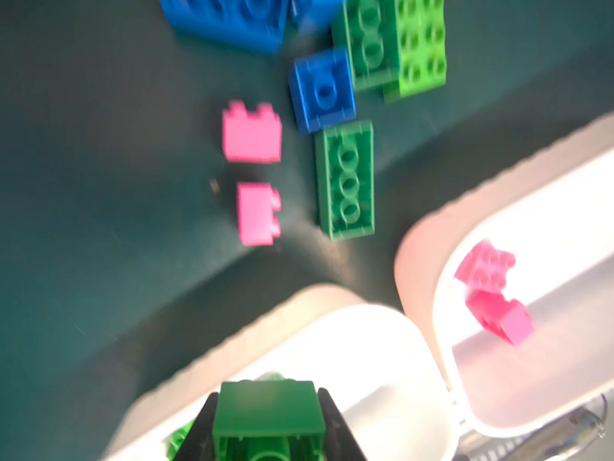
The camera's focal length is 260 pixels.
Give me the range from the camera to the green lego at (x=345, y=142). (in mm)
164 millimetres.
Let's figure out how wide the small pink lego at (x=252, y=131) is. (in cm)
3.3 centimetres.
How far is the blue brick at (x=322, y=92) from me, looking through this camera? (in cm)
15.8 centimetres.
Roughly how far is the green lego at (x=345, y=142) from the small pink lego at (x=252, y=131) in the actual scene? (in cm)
6.0 centimetres.
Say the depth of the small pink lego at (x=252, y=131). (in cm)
14.5 centimetres.
